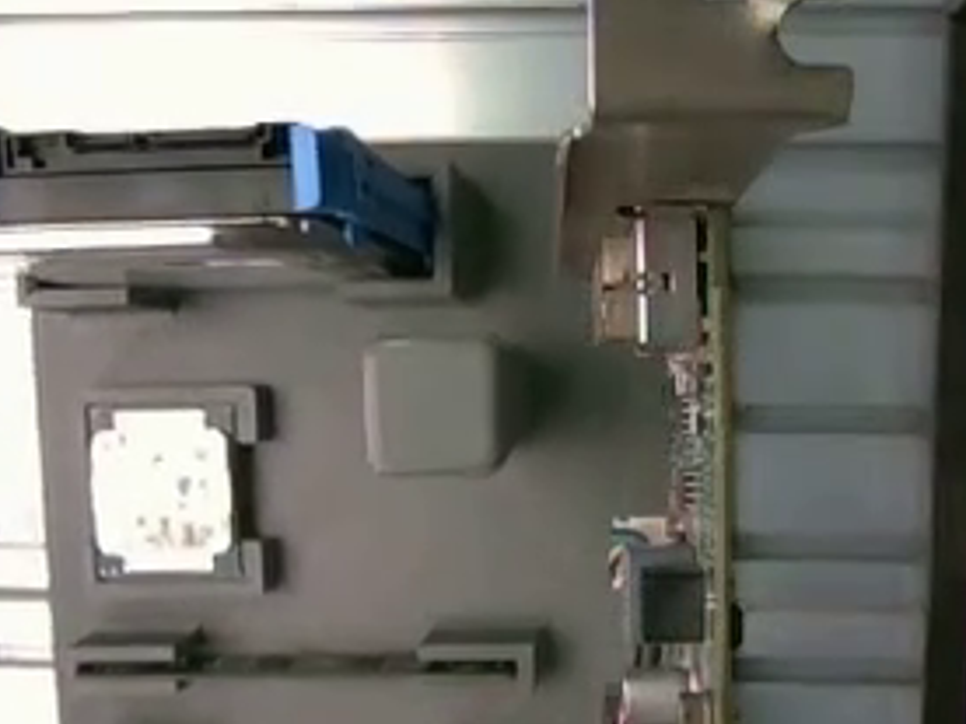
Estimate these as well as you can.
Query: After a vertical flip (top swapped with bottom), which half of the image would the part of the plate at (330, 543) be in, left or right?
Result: left
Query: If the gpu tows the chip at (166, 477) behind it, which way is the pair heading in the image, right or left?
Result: right
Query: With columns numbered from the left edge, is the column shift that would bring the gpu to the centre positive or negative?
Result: negative
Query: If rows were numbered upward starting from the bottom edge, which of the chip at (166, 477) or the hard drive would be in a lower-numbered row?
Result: the chip
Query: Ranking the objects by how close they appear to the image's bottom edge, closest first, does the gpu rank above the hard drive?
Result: yes
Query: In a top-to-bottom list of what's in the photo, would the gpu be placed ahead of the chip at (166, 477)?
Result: no
